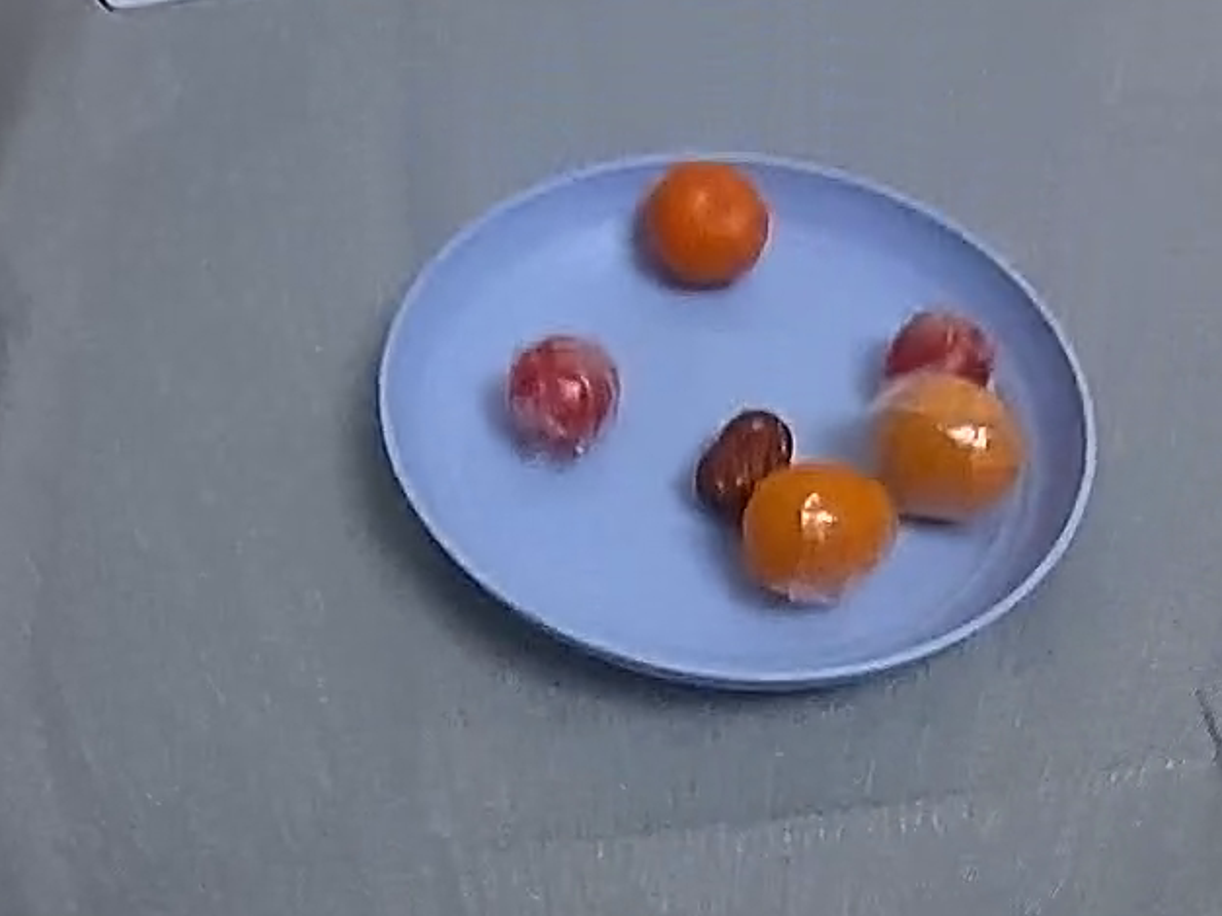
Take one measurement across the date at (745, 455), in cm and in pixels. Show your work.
Real span: about 3.2 cm
Edges: (700, 505), (780, 418)
Span in the image = sqrt((780 - 700)^2 + (505 - 418)^2) = 118 px
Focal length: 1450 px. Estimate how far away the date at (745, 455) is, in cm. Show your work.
Distance = focal length * real span / span in the image = 1450 * 3.2 / 118 = 39.3 cm
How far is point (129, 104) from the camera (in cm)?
50.6
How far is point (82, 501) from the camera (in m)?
0.39
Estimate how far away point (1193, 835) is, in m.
0.33
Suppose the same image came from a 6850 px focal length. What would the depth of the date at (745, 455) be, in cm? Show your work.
Distance = focal length * real span / span in the image = 6850 * 3.2 / 118 = 185.8 cm
